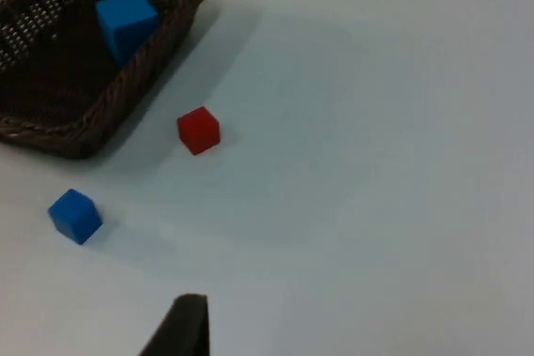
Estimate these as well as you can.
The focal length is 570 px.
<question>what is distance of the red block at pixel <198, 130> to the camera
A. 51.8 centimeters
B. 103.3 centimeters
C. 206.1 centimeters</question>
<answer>A.</answer>
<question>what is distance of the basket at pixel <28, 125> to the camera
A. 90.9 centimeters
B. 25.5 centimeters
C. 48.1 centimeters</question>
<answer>C.</answer>
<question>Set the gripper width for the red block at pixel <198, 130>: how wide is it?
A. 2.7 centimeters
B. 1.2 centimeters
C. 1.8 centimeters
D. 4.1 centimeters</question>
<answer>D.</answer>
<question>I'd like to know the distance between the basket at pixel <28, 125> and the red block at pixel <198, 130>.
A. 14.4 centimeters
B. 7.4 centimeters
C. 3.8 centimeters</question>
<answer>A.</answer>
